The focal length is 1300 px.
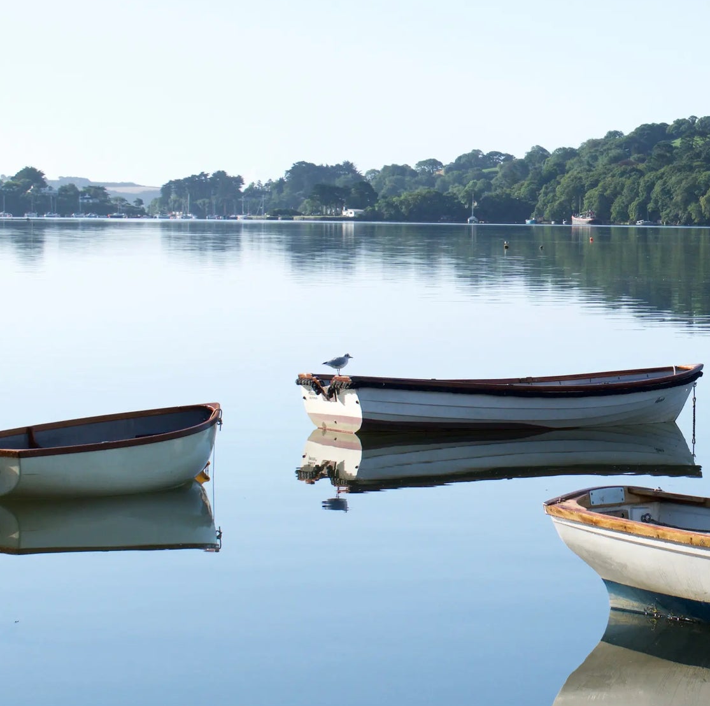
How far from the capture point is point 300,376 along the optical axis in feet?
83.5

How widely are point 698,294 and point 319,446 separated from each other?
135ft

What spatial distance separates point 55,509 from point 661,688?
9.58 meters

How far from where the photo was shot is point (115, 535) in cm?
1716

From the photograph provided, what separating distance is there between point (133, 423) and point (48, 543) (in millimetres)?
3884

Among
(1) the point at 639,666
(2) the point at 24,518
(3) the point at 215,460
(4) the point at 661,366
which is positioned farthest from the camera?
(4) the point at 661,366

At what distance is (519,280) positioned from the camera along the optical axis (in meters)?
74.5

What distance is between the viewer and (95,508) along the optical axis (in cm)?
1840

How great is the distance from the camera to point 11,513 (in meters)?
18.2

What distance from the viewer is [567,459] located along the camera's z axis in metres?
23.2

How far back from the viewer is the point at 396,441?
24616 millimetres

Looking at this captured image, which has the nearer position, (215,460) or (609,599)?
(609,599)

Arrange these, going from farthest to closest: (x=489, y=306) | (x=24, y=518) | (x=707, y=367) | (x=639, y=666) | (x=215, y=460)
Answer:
(x=489, y=306)
(x=707, y=367)
(x=215, y=460)
(x=24, y=518)
(x=639, y=666)

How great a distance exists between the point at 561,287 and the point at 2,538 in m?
53.4

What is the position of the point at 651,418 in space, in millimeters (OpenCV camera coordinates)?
(6039, 1332, 26520)

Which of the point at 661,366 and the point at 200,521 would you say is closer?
the point at 200,521

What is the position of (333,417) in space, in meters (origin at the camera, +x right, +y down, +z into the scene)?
(-0.40, 1.24, 25.03)

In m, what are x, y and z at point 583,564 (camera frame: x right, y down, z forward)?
(2.79, 2.58, 15.85)

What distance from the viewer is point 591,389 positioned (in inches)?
992

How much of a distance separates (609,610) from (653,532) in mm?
1638

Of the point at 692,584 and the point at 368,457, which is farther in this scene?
the point at 368,457

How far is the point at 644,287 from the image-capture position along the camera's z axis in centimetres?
6703

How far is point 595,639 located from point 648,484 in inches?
329
